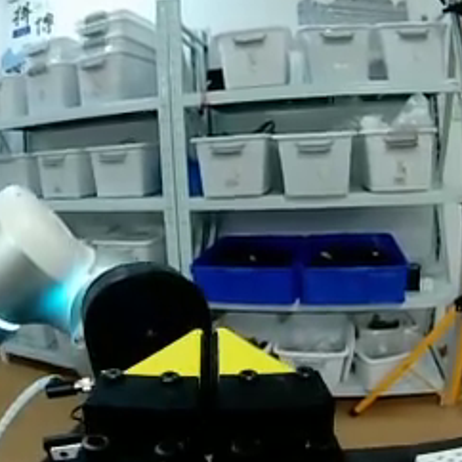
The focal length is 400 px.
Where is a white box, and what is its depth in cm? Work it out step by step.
Location: (315, 161)
Endpoints: (281, 164), (350, 164)
Apparent size = 350 − 281 = 69 px
Physical size ≈ 24.9 cm
Distance = focal length × physical size ÷ apparent size = 400 × 24.9 ÷ 69 = 144.3 cm
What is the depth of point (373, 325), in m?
1.621
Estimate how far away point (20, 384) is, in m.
1.774
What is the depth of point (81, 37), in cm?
168.9
